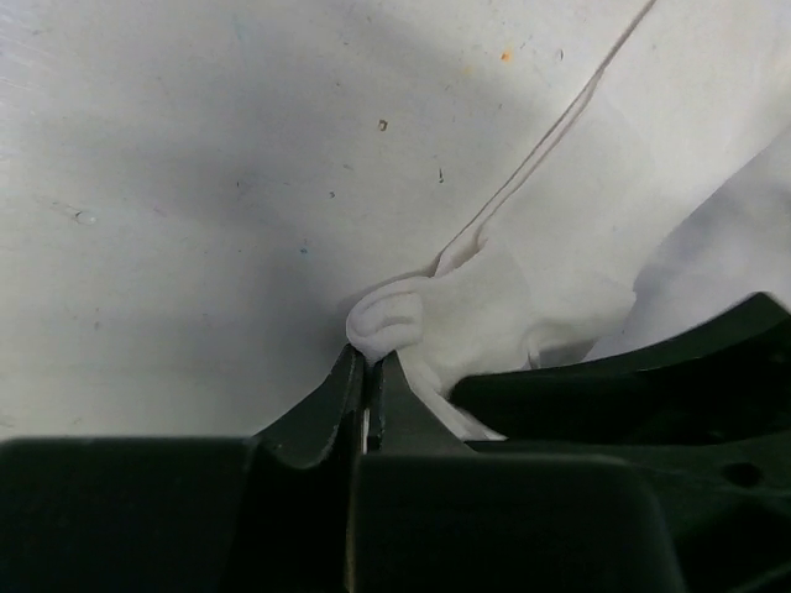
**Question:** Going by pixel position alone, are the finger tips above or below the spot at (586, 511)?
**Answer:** Above.

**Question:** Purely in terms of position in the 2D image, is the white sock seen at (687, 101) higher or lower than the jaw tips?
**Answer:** Higher.

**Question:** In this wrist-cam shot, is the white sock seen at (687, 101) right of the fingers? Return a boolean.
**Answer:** True

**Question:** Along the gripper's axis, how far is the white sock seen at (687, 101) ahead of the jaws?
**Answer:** 10.1 centimetres.

